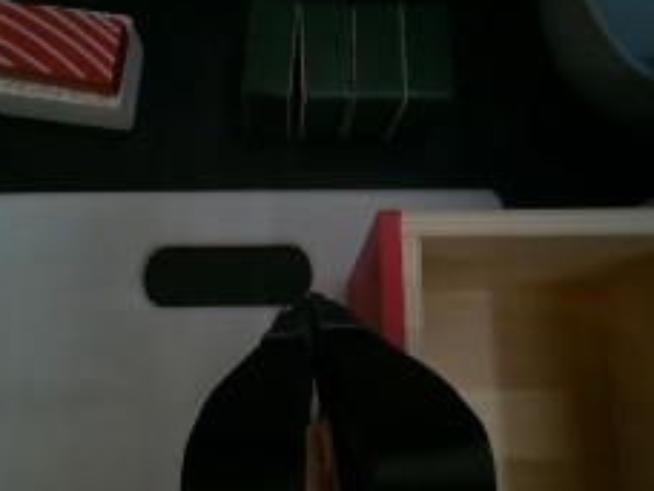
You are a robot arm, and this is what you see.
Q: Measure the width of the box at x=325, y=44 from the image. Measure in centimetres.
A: My estimate is 2.0 centimetres.
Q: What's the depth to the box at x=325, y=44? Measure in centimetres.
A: 19.5 centimetres from the camera.
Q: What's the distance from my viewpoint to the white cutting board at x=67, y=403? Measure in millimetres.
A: Close to 202 millimetres.
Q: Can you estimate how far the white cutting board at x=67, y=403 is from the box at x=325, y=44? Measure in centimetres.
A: Around 16.7 centimetres.
